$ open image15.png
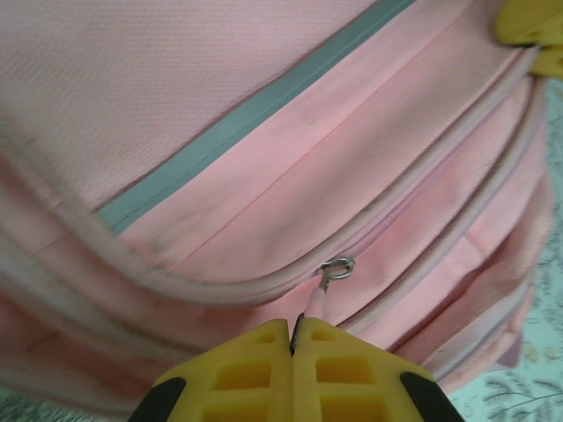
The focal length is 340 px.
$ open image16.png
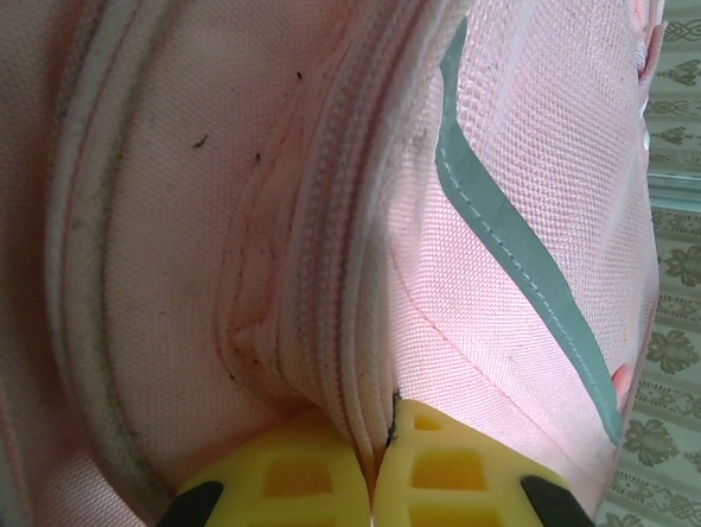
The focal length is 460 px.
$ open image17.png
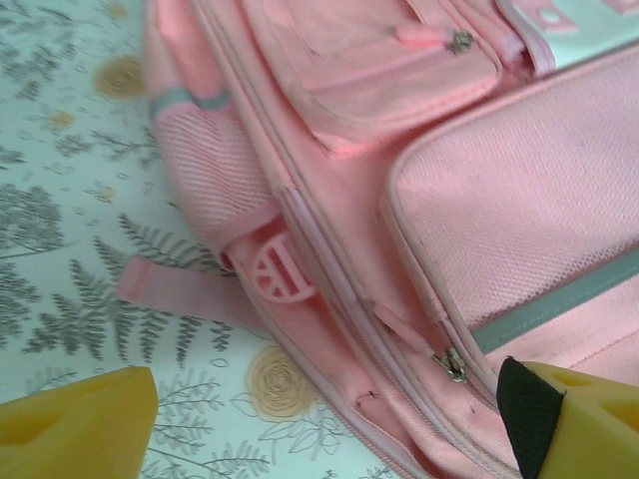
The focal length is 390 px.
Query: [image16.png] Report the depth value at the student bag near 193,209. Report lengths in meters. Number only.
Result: 0.071
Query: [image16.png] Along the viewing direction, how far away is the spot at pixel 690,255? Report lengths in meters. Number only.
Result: 0.716
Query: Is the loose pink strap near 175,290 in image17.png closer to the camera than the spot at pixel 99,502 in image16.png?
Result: no
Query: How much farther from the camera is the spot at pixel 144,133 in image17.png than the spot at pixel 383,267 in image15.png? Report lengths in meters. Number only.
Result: 0.143
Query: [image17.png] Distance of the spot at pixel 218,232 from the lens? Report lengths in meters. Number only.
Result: 0.188
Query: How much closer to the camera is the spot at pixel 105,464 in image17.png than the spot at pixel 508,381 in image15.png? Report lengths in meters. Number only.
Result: 0.146
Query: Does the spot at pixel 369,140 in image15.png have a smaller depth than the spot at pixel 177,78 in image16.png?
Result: no
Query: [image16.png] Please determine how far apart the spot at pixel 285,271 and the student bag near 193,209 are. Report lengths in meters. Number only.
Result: 0.017
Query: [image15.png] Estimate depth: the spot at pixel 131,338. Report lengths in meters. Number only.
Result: 0.099
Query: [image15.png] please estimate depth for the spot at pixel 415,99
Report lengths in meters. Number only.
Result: 0.133
